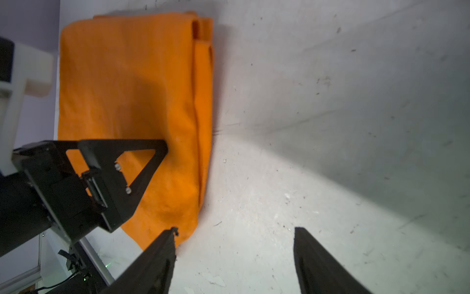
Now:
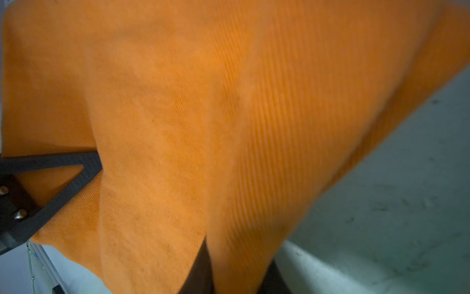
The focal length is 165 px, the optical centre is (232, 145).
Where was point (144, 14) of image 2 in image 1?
out of view
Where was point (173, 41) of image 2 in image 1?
out of view
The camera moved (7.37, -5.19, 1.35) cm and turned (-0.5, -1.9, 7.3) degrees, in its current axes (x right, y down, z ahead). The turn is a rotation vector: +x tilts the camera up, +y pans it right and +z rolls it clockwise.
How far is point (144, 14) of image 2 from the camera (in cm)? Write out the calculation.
Same point in image 1: out of view, so can't triangulate
Estimated depth ≈ 9.3 cm
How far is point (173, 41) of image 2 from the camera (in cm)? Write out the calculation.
Same point in image 1: out of view, so can't triangulate
Estimated depth ≈ 8.7 cm
